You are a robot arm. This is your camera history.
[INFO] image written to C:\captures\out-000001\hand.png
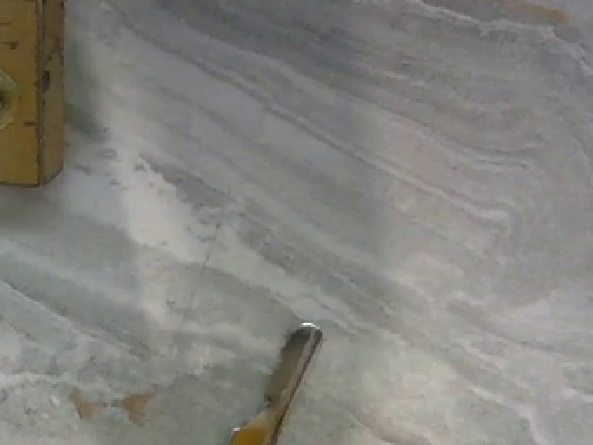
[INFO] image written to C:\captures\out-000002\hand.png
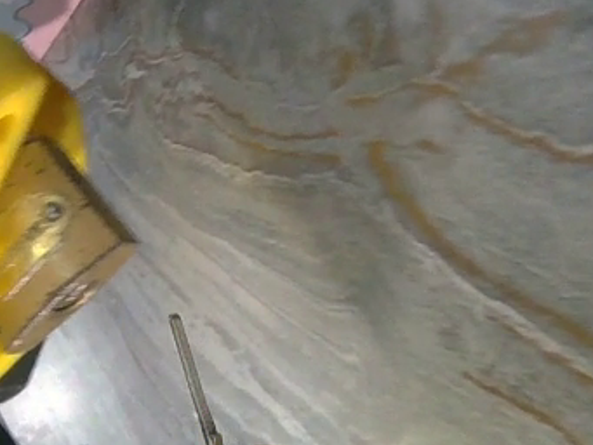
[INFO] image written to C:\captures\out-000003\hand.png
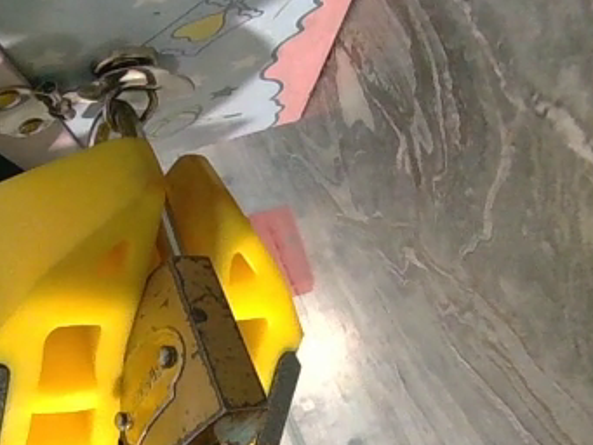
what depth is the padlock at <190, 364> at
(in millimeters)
about 90 millimetres
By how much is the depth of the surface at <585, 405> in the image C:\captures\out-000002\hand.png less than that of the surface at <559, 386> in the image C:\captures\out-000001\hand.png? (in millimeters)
28 millimetres
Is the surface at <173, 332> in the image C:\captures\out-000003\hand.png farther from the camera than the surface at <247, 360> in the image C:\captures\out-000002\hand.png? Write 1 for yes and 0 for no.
0
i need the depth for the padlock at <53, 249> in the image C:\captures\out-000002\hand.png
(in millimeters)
about 111 millimetres
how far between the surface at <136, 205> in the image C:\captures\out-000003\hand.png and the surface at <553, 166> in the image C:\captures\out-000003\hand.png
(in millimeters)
about 54 millimetres
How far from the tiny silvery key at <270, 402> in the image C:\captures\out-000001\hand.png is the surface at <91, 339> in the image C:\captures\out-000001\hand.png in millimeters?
about 27 millimetres
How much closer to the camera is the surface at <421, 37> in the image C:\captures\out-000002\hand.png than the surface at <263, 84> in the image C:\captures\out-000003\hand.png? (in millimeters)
79 millimetres
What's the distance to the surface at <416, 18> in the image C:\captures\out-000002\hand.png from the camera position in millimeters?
about 75 millimetres
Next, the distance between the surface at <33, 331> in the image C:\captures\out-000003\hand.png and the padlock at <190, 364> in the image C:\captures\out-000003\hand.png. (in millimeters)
about 23 millimetres
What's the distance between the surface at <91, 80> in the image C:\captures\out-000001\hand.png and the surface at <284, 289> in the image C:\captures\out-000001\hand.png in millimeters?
about 42 millimetres
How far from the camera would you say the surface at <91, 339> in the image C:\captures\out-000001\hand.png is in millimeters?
about 96 millimetres
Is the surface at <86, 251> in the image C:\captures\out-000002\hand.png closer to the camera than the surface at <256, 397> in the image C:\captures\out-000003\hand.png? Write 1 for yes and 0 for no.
0
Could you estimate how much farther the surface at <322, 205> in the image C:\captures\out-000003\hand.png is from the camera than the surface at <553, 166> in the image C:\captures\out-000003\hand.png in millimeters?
about 132 millimetres
